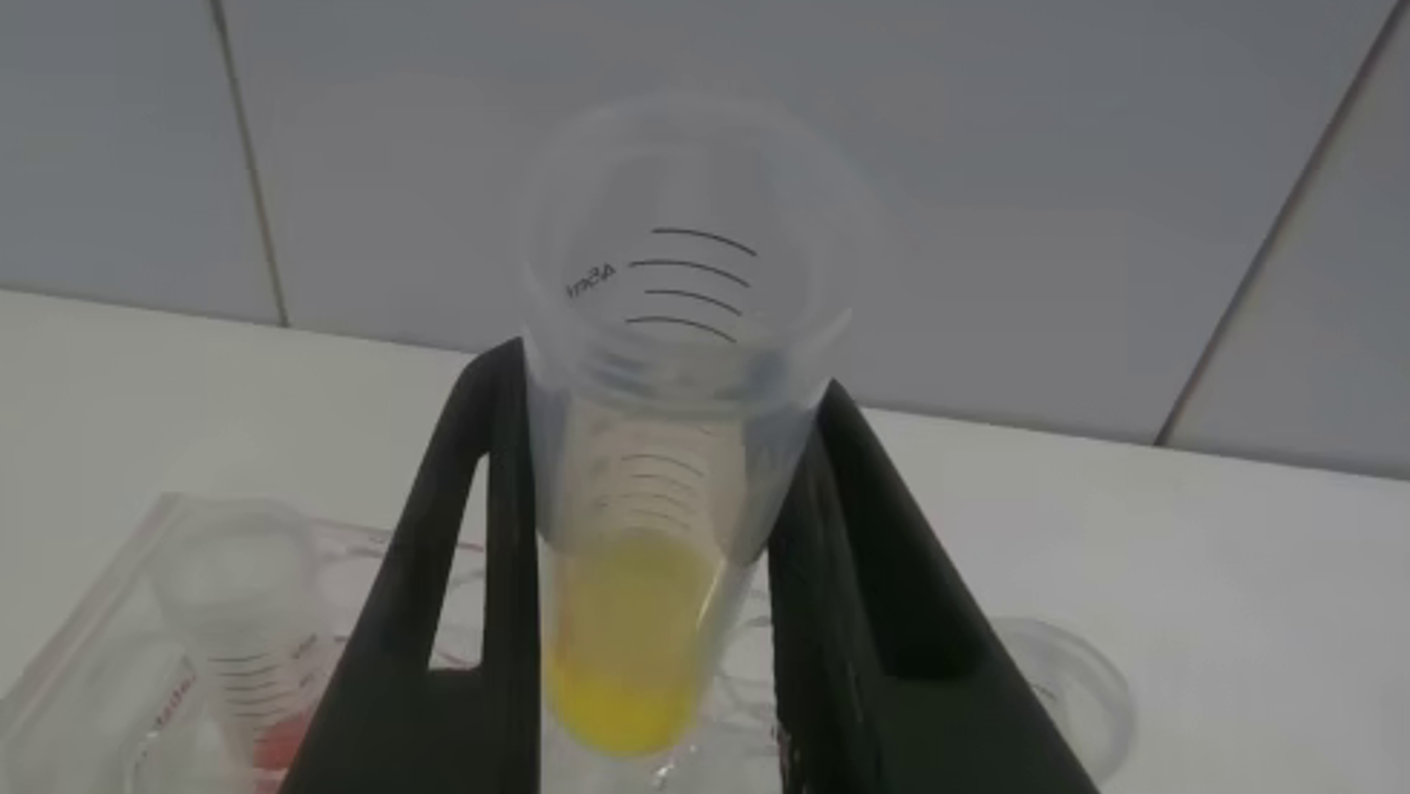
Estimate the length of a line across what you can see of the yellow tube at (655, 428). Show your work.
Actual span ~ 3.1 cm
Edges: (530, 428), (810, 428)
Apparent span = 810 - 530 = 280 px
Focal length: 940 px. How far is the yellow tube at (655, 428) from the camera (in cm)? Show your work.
Distance = focal length * actual span / apparent span = 940 * 3.1 / 280 = 10.4 cm
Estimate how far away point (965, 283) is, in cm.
36.7
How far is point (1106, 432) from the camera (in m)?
0.394
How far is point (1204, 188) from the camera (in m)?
0.325
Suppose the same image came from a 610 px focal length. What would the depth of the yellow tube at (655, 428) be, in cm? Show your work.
Distance = focal length * actual span / apparent span = 610 * 3.1 / 280 = 6.8 cm
